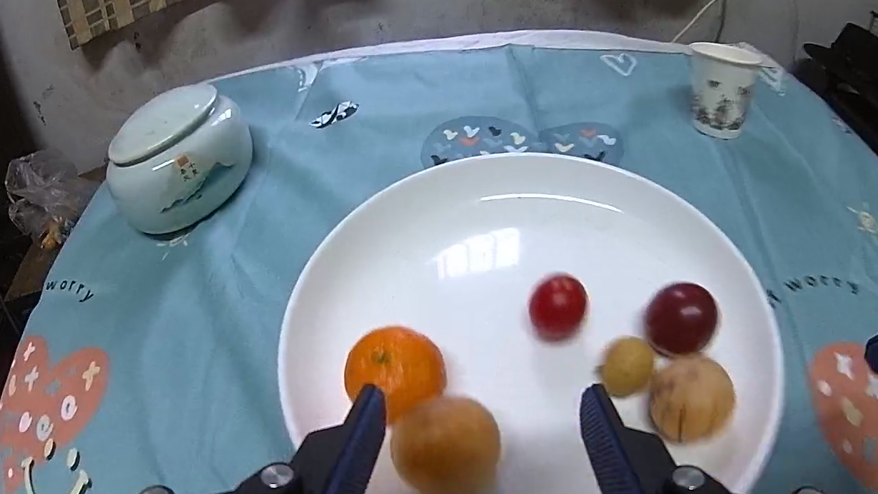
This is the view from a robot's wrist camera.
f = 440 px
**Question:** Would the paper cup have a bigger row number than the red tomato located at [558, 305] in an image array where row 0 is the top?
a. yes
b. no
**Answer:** b

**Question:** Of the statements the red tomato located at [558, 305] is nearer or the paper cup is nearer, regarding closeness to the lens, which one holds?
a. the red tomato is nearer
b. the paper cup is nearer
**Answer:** a

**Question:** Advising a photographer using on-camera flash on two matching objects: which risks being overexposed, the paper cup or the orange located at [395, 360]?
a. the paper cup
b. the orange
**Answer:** b

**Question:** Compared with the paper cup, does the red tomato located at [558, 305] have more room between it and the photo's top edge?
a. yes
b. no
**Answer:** a

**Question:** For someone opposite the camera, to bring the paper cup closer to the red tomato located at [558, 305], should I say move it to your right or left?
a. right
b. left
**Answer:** a

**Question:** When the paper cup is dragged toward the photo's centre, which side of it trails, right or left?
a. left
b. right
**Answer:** b

